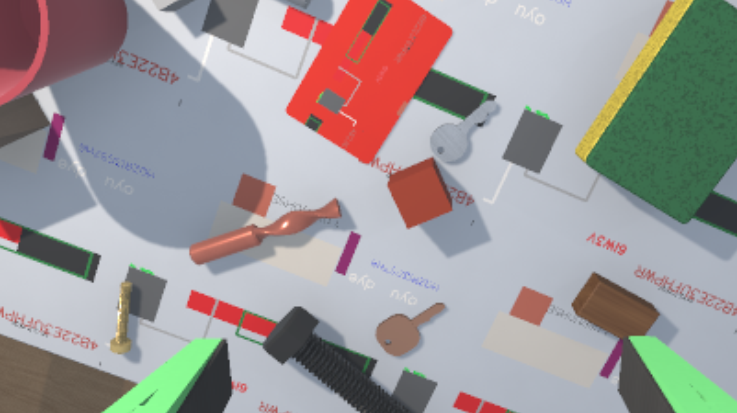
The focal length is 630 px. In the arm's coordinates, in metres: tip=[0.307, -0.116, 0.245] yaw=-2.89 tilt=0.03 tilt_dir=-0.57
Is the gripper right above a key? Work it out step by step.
Key: pixel (458, 133)
Where the gripper would land: (434, 124)
Error right in the picture ≈ 0.013 m
Error up in the picture ≈ -0.004 m
Picture right, in the arm's axes = (cos(yaw), sin(yaw)) = (cos(-2.89), sin(-2.89)) = (-0.969, -0.249)
Picture up, in the arm's axes = (-sin(yaw), cos(yaw)) = (0.249, -0.969)
Move = error right × picture right + error up × picture up = 0.013 × (-0.969, -0.249) + (-0.004) × (0.249, -0.969) = (-0.014, 0.001) m
New position = tip + move = (0.307, -0.116) + (-0.014, 0.001) = (0.293, -0.115) m
Distance to move = √((-0.014)² + 0.001²) = 0.014 m
Lined up (within 0.02 m)? 0.014 < 0.02, so yes
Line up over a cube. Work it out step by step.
Cube: pixel (419, 193)
Where the gripper would land: (434, 124)
Error right in the picture ≈ -0.007 m
Error up in the picture ≈ -0.032 m
Picture right, in the arm's axes = (cos(yaw), sin(yaw)) = (cos(-2.89), sin(-2.89)) = (-0.969, -0.249)
Picture up, in the arm's axes = (-sin(yaw), cos(yaw)) = (0.249, -0.969)
Move = error right × picture right + error up × picture up = -0.007 × (-0.969, -0.249) + (-0.032) × (0.249, -0.969) = (-0.001, 0.033) m
New position = tip + move = (0.307, -0.116) + (-0.001, 0.033) = (0.306, -0.083) m
Distance to move = √((-0.001)² + 0.033²) = 0.033 m
Lined up already (within 0.02 m)? 0.033 ≥ 0.02, so no
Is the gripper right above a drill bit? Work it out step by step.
Drill bit: pixel (256, 234)
Where the gripper would land: (434, 124)
Error right in the picture ≈ -0.098 m
Error up in the picture ≈ -0.060 m
Picture right, in the arm's axes = (cos(yaw), sin(yaw)) = (cos(-2.89), sin(-2.89)) = (-0.969, -0.249)
Picture up, in the arm's axes = (-sin(yaw), cos(yaw)) = (0.249, -0.969)
Move = error right × picture right + error up × picture up = -0.098 × (-0.969, -0.249) + (-0.060) × (0.249, -0.969) = (0.080, 0.083) m
New position = tip + move = (0.307, -0.116) + (0.080, 0.083) = (0.387, -0.033) m
Distance to move = √(0.080² + 0.083²) = 0.115 m
Lined up (within 0.02 m)? 0.115 ≥ 0.02, so no
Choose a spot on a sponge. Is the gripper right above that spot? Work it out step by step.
Sponge: pixel (690, 103)
Where the gripper would land: (434, 124)
Error right in the picture ≈ 0.125 m
Error up in the picture ≈ 0.015 m
Picture right, in the arm's axes = (cos(yaw), sin(yaw)) = (cos(-2.89), sin(-2.89)) = (-0.969, -0.249)
Picture up, in the arm's axes = (-sin(yaw), cos(yaw)) = (0.249, -0.969)
Move = error right × picture right + error up × picture up = 0.125 × (-0.969, -0.249) + 0.015 × (0.249, -0.969) = (-0.117, -0.046) m
New position = tip + move = (0.307, -0.116) + (-0.117, -0.046) = (0.190, -0.162) m
Distance to move = √((-0.117)² + (-0.046)²) = 0.126 m
Lined up (within 0.02 m)? 0.126 ≥ 0.02, so no
